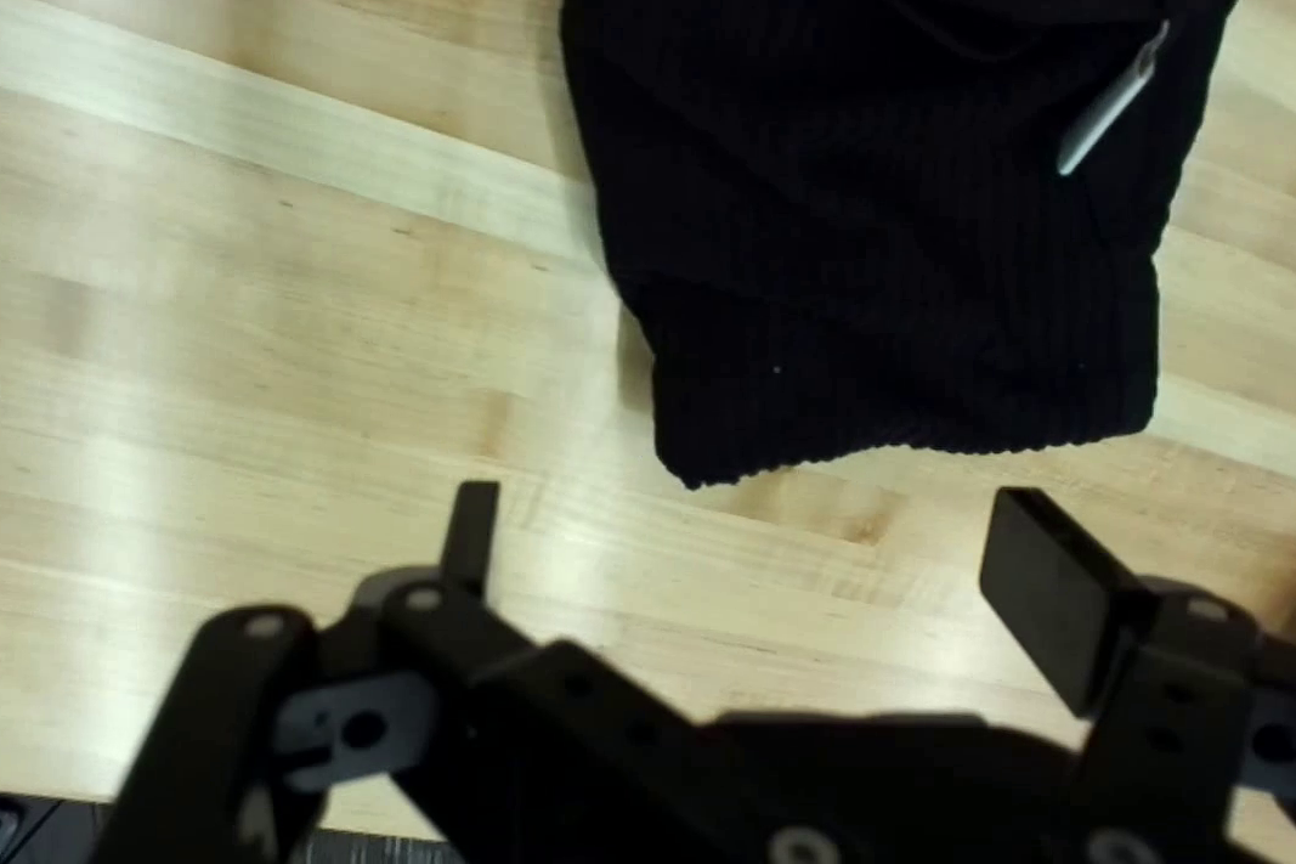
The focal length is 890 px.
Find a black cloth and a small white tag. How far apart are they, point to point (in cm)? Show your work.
Black cloth: at (889, 288), depth ≈ 28.7 cm
Small white tag: at (1094, 120), depth ≈ 27.2 cm
Offset in the image plane ≈ 7.5 cm
Depth offset = 28.7 − 27.2 = 1.5 cm
Total distance = √(offset in the image plane² + depth offset²) = √(7.5² + 1.5²) = 7.6 cm
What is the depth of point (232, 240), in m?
0.292
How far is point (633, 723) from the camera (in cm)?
8.7
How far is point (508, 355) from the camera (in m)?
0.324
